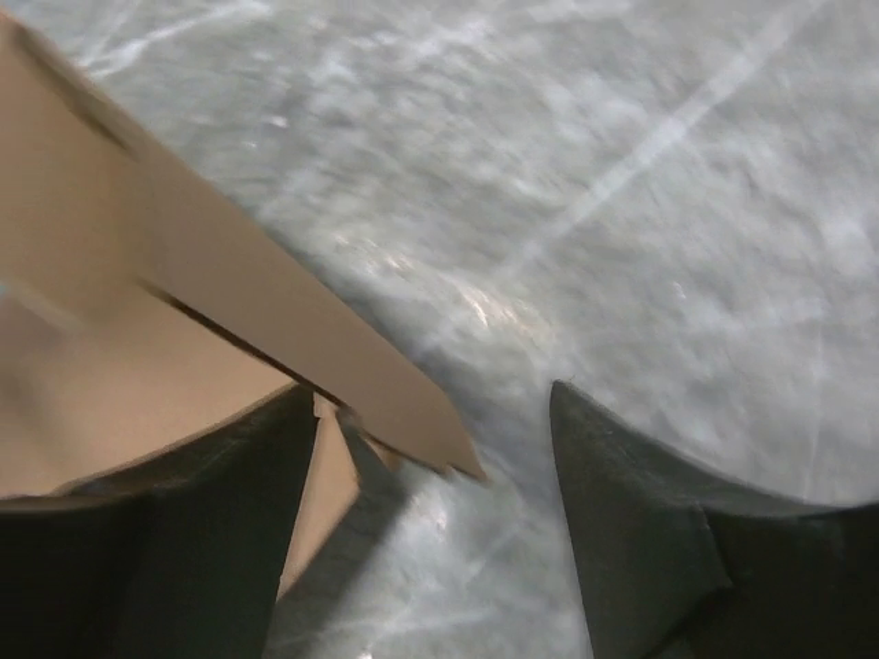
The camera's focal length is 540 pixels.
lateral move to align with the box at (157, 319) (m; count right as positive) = -0.137
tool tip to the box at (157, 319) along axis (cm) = 8.7
